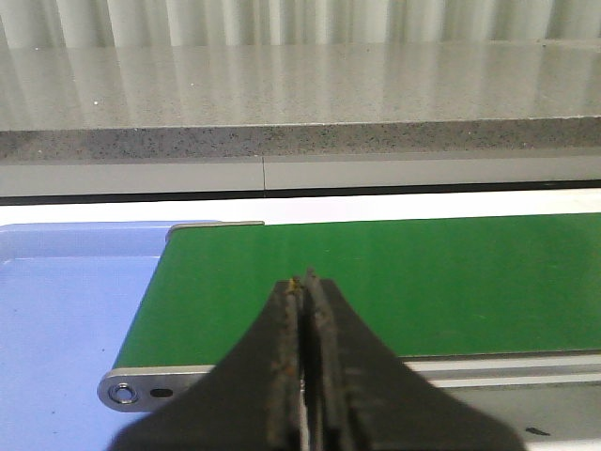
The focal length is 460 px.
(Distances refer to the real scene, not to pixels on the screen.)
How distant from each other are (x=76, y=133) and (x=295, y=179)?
10.32 inches

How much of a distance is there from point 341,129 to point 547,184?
0.28 m

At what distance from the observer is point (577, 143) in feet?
1.82

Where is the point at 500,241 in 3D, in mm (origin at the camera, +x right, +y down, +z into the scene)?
(152, 28, 355)

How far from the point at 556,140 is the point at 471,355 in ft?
1.30

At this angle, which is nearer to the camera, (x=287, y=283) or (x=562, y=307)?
(x=287, y=283)

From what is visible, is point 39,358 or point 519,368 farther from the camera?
point 39,358

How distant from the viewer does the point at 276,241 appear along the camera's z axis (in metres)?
0.36

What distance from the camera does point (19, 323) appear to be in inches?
14.88

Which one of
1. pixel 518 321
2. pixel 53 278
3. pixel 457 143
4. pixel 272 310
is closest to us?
pixel 272 310

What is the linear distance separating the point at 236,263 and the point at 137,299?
121 mm

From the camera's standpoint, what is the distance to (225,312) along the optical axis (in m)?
0.29

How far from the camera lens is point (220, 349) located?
261 mm

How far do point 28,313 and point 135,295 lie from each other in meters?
0.09

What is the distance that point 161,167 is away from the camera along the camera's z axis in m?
0.57

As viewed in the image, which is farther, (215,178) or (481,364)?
(215,178)

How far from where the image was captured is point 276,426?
5.9 centimetres

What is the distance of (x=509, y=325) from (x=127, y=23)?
1.01 meters

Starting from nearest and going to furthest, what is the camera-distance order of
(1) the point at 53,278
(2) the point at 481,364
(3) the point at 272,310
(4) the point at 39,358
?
(3) the point at 272,310 → (2) the point at 481,364 → (4) the point at 39,358 → (1) the point at 53,278

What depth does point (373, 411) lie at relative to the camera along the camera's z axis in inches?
2.46

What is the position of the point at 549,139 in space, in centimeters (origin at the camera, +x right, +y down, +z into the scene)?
(29.5, -7.7, 55.0)

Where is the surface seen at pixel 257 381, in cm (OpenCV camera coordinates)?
(-0.7, 2.7, 7.2)

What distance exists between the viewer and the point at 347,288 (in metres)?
0.31
